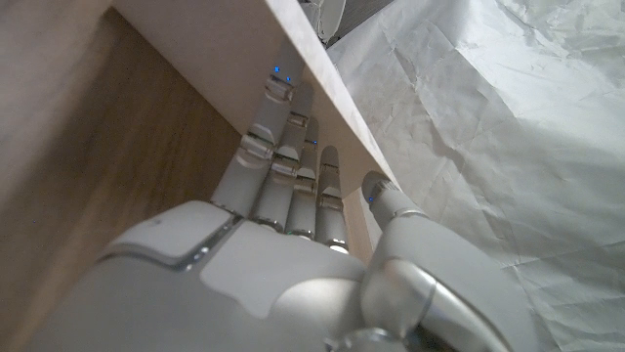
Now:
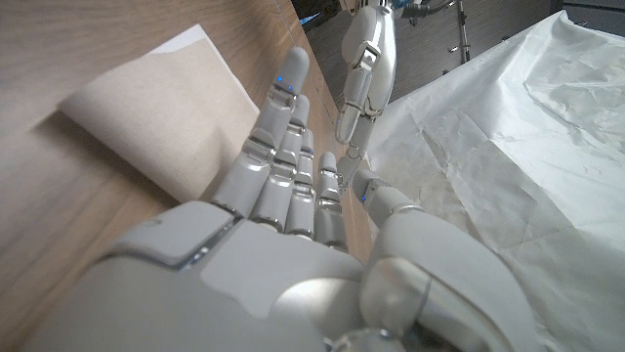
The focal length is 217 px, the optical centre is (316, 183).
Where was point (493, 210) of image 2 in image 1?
[453, 114]
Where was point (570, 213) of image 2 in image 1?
[513, 105]
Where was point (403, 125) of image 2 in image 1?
[376, 46]
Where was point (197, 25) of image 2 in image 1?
out of view
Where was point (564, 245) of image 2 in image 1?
[505, 133]
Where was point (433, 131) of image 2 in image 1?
[404, 47]
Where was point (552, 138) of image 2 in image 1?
[509, 41]
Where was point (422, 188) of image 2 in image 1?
[393, 105]
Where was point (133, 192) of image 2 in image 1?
[142, 54]
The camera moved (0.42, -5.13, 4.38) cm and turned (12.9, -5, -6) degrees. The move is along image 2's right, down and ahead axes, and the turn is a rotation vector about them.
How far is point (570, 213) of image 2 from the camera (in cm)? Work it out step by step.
Match in image 1: (513, 105)
Lens distortion: small, but non-square pixels can throw off triangulation
Estimated depth: about 37.8 cm
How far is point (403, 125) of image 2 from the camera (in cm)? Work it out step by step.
Match in image 1: (376, 46)
Lens distortion: small, but non-square pixels can throw off triangulation
Estimated depth: about 84.8 cm
